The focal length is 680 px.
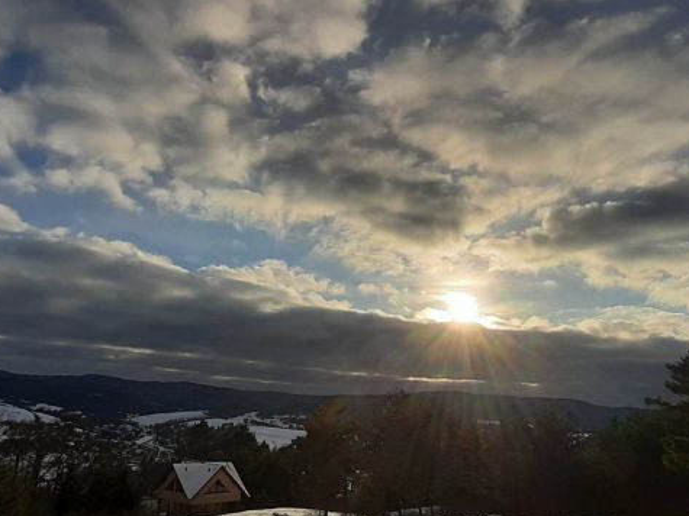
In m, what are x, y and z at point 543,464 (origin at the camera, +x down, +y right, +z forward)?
(14.15, 13.56, 46.70)

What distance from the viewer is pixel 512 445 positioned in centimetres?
4738

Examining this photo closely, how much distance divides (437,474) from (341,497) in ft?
22.2

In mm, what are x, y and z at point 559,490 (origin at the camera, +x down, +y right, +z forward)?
(15682, 14417, 45978)

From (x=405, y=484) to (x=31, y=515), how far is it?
2188 centimetres

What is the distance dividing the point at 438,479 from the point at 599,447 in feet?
39.0

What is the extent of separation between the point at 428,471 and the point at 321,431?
24.6 ft

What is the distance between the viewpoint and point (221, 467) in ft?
218

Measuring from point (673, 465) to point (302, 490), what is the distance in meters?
36.7

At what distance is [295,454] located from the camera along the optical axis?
234 feet

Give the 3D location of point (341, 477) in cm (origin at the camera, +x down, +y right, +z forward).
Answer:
(1377, -17, 4275)

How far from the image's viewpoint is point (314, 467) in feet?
148

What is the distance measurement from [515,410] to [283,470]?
102ft

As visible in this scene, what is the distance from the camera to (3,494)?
30.6m

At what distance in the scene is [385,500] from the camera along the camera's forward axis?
4419cm

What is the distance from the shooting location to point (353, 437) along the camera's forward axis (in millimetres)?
44373

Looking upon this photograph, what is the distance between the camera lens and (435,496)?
44814mm

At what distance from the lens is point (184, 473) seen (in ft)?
218
